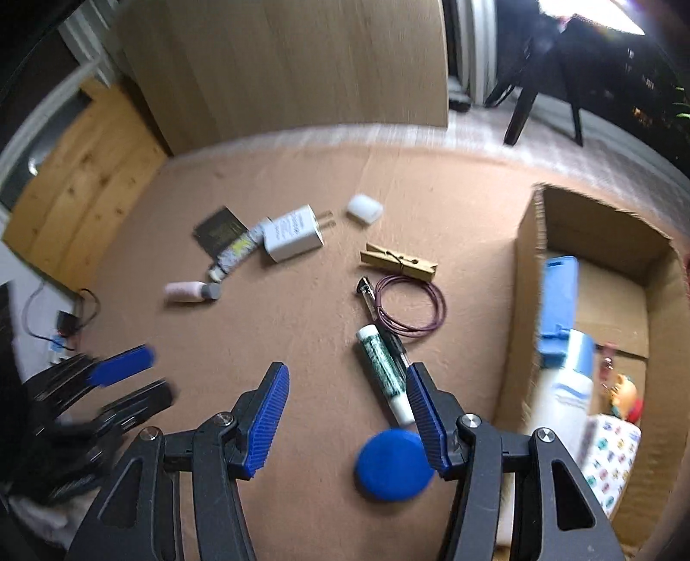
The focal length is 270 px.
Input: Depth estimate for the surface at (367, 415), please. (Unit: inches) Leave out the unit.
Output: 6.7
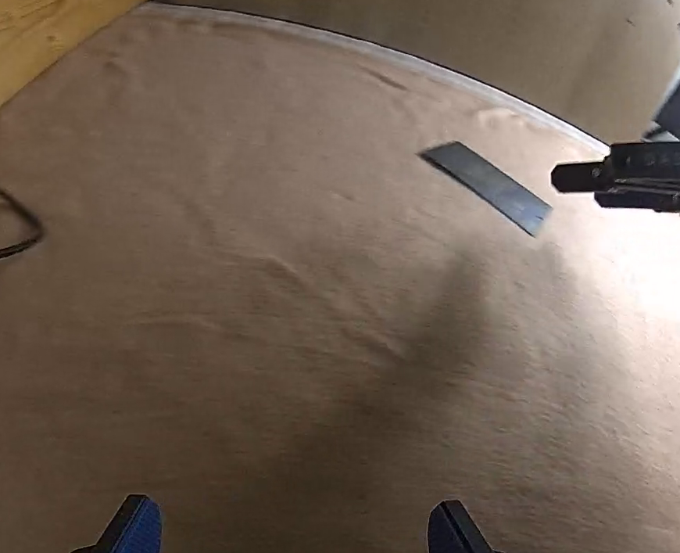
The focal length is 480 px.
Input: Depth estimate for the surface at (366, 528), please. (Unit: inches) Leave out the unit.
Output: 6.7
